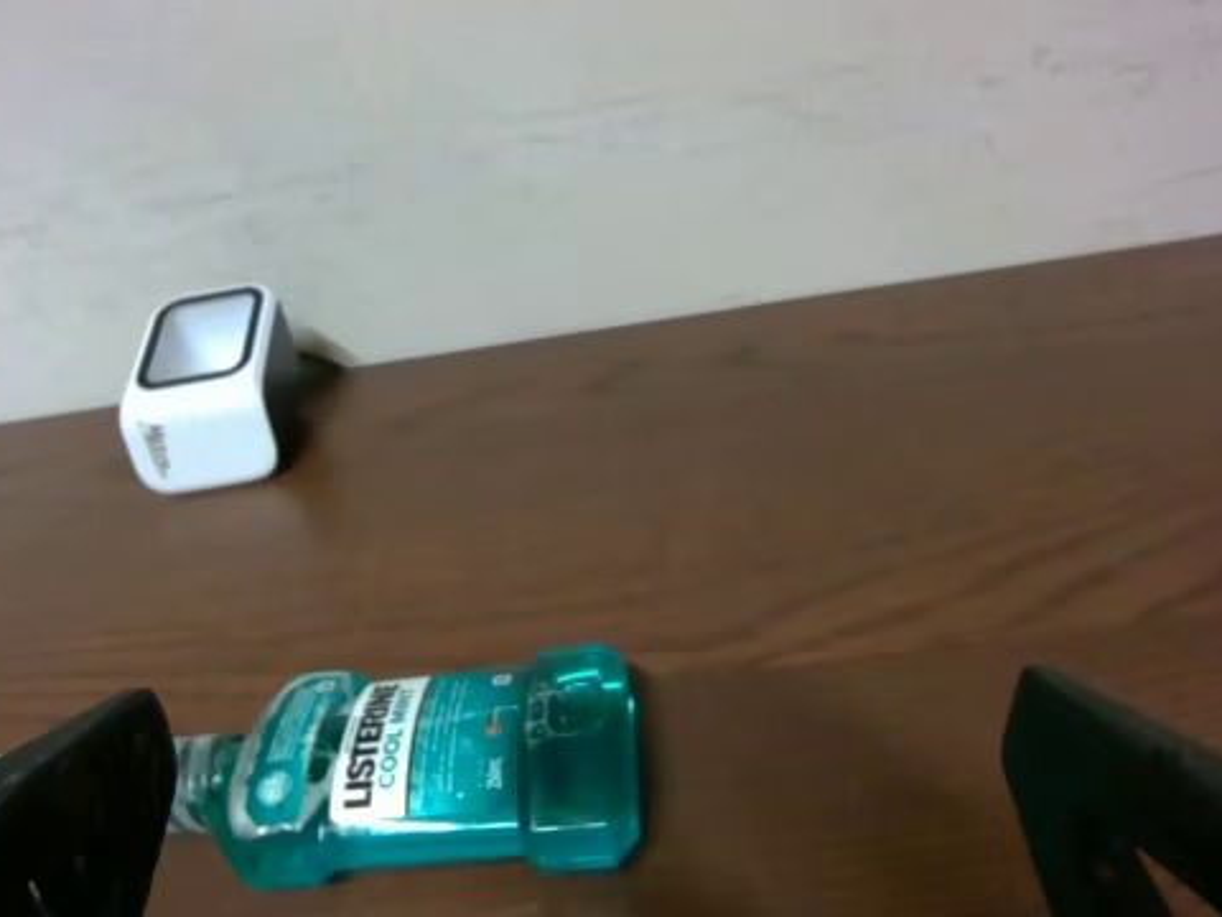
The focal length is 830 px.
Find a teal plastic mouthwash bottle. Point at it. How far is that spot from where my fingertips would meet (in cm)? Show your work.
Where the fingertips would meet: at (569, 758), depth ≈ 9.5 cm
Teal plastic mouthwash bottle: at (467, 765), depth ≈ 25.1 cm
Forward = object depth − fingertip depth = 25.1 − 9.5 = 15.6 cm
Right of the fingertips ≈ -3.1 cm
Down from the fingertips ≈ 6.0 cm
Distance = √(forward² + right² + down²) = √(15.6² + (-3.1)² + 6.0²) = 17.0 cm
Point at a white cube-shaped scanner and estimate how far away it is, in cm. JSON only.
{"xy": [212, 390], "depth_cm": 47.0}
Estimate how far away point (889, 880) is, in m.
0.238
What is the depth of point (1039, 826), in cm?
8.9
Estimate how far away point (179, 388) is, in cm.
47.5
